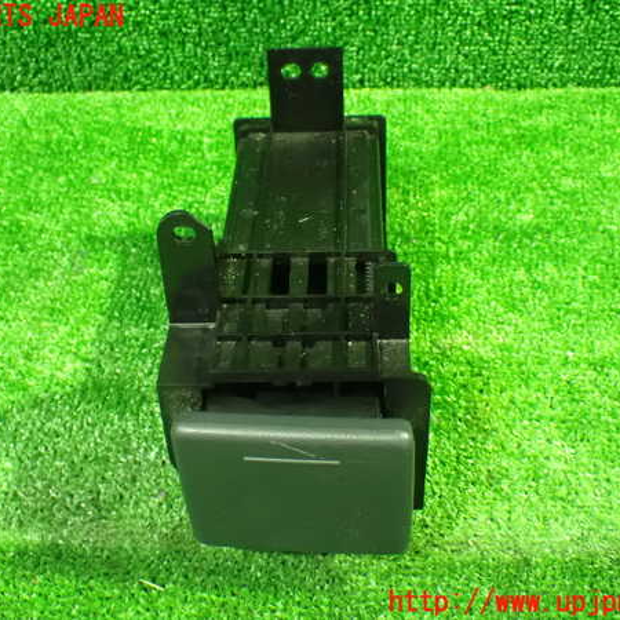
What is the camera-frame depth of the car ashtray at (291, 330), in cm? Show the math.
Opposite edges: (295, 48), (291, 552)
Real size parallel to the image plane: about 25.9 cm
Size in pixels = sqrt((295 - 291)^2 + (552 - 48)^2) = 504 px
Focal length: about 980 px
Distance = focal length * real size / size in pixels = 980 * 25.9 / 504 = 50.4 cm
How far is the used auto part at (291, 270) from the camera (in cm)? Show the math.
Opposite edges: (288, 48), (298, 554)
Real size parallel to the image plane: about 26.0 cm
Size in pixels = sqrt((298 - 288)^2 + (554 - 48)^2) = 506 px
Distance = focal length * real size / size in pixels = 980 * 26.0 / 506 = 50.4 cm
